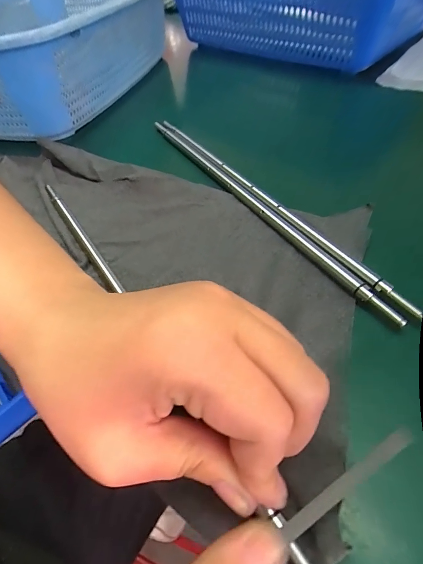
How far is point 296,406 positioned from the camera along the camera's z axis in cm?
10.0

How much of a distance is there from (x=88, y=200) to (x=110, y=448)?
0.192 meters

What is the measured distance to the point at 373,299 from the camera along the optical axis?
0.164 metres

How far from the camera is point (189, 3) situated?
16.70 inches

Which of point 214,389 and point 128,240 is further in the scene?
point 128,240

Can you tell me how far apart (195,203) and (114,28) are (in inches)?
8.81

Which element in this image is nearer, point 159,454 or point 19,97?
point 159,454

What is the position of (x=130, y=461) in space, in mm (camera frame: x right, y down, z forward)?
(-26, 58, 104)

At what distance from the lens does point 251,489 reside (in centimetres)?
10.6

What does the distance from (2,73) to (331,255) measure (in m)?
0.290

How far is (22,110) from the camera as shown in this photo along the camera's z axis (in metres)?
0.288

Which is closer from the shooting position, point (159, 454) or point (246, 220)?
point (159, 454)

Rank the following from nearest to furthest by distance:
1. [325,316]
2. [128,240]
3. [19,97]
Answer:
[325,316]
[128,240]
[19,97]

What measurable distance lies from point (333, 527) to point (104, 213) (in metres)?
0.215

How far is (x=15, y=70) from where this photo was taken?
258 mm

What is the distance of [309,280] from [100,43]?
0.299 meters

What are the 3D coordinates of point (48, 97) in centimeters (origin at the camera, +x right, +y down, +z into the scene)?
(-14.5, -16.4, 28.9)

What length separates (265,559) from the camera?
101 millimetres

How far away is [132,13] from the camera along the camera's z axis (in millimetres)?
336

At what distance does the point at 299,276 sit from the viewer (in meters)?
0.186

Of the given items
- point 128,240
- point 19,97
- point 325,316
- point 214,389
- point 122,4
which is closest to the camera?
point 214,389

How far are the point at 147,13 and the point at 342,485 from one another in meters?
0.466

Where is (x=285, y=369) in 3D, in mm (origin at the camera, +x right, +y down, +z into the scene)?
(23, 27, 100)
